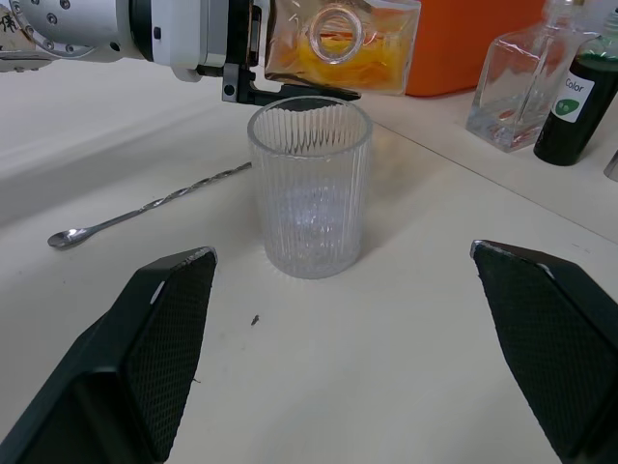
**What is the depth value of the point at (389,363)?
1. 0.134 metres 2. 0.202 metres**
2. 0.202 metres

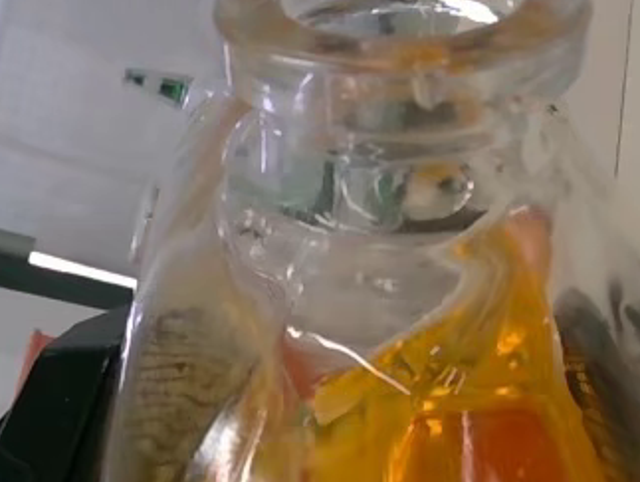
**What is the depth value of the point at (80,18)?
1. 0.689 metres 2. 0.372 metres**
1. 0.689 metres

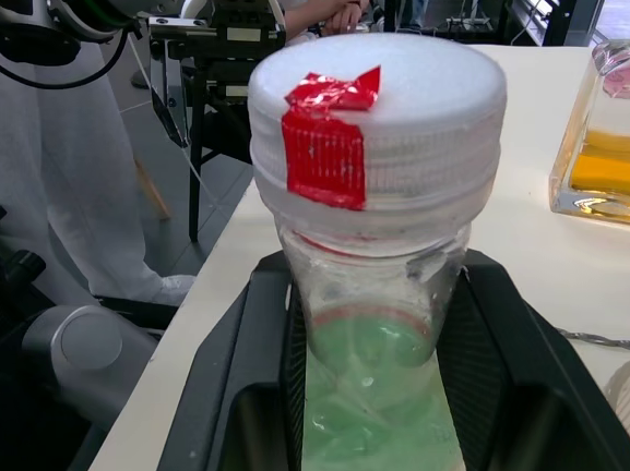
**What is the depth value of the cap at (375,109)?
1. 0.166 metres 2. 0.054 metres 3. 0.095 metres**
2. 0.054 metres

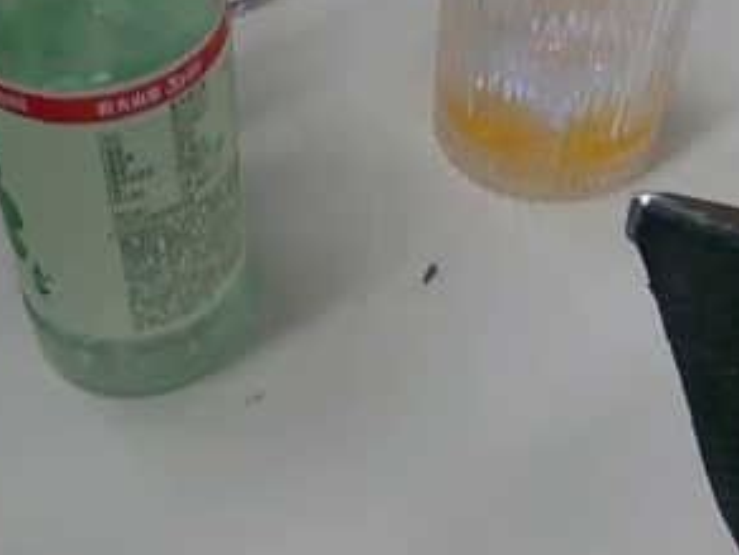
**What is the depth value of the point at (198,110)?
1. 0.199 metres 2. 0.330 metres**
1. 0.199 metres

